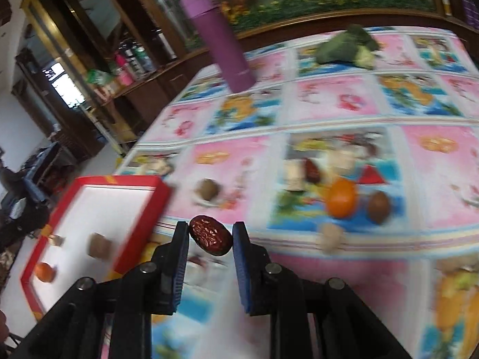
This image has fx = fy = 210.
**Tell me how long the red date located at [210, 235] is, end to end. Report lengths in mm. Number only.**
29

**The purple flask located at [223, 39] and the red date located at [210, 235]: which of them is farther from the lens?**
purple flask

